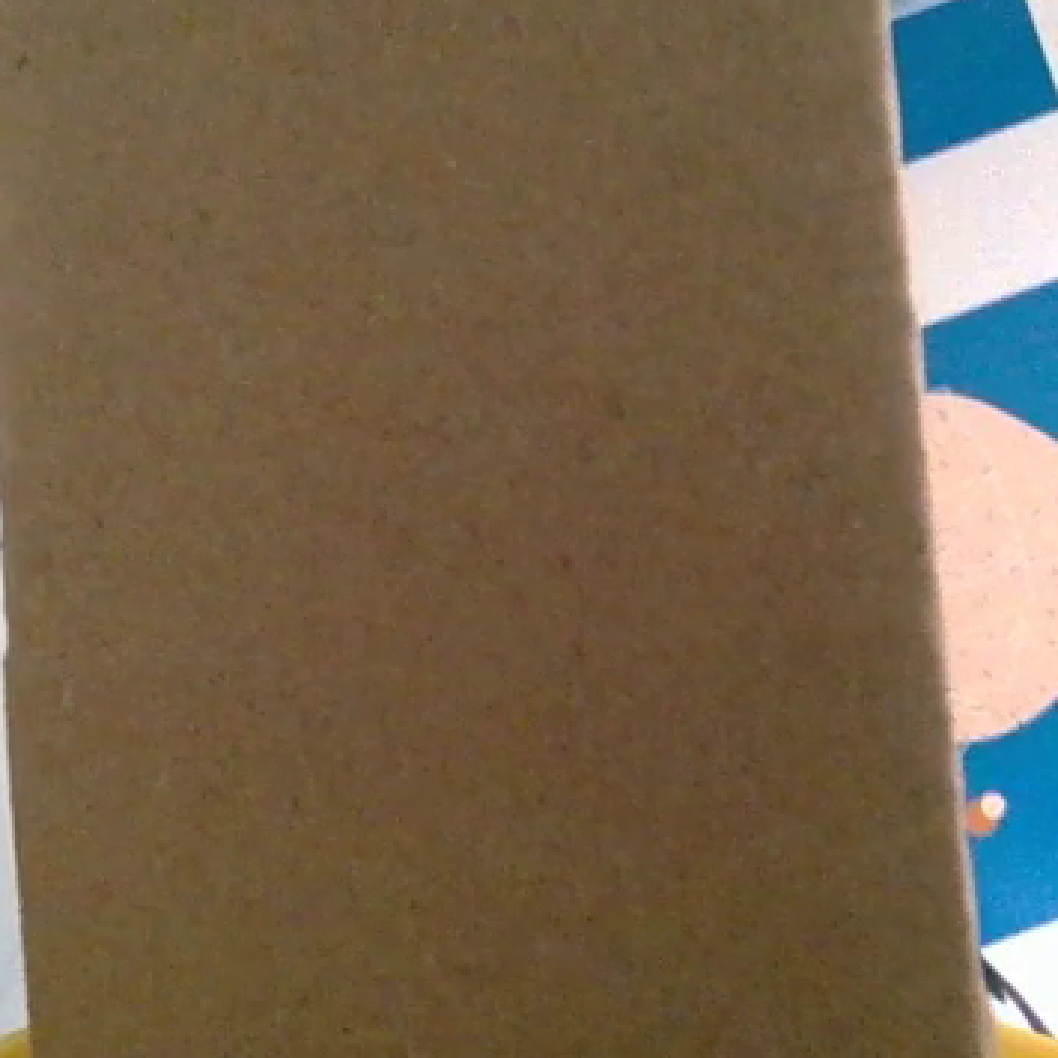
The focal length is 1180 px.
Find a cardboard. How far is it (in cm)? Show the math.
Position in the image: (493, 877)
Edge pixels: (13, 642), (933, 600)
Apparent size = sqrt((933 - 13)^2 + (642 - 600)^2) = 921 px
Real size ≈ 5.1 cm
Depth = focal length * real size / apparent size = 1180 * 5.1 / 921 = 6.5 cm
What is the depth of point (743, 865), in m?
0.062
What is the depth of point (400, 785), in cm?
6.3
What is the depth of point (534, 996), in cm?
6.3
